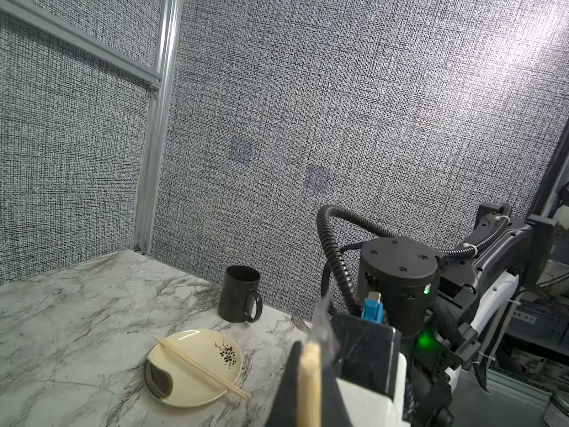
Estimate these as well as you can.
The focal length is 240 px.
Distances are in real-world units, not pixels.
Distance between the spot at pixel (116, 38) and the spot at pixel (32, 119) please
0.244 m.

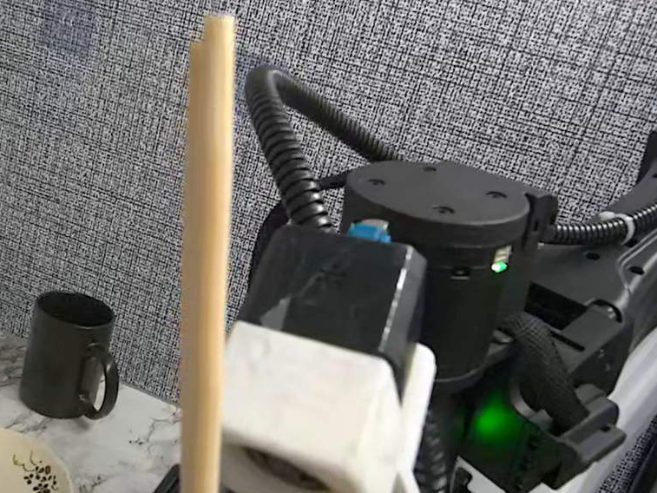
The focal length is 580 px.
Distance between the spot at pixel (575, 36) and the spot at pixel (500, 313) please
0.492 m.

